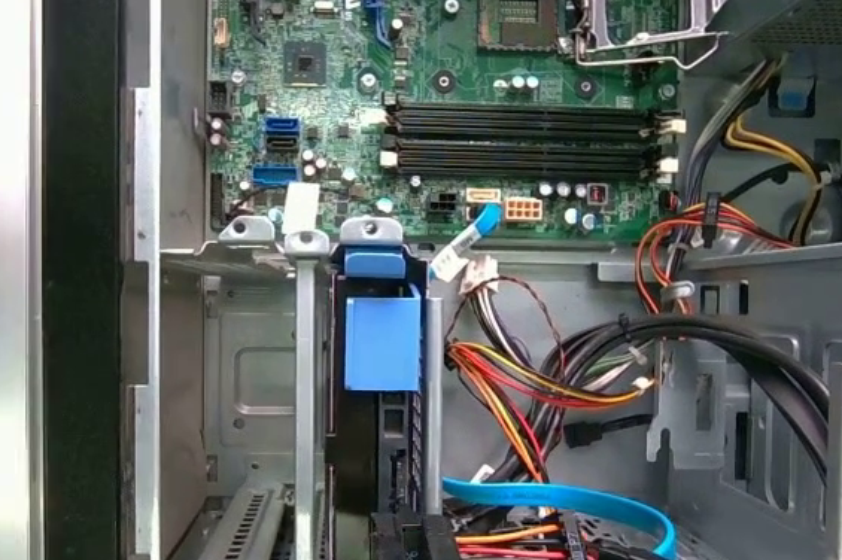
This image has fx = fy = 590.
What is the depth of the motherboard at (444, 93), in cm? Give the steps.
Actual size ≈ 24.2 cm
Endpoints: (209, 92), (675, 95)
Apparent size = √((675 − 209)² + (95 − 92)²) = 466 px
Distance from the camera = focal length × actual size ÷ apparent size = 590 × 24.2 ÷ 466 = 30.6 cm
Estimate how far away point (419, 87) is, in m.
0.303
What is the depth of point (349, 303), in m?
0.163
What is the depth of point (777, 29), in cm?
26.7
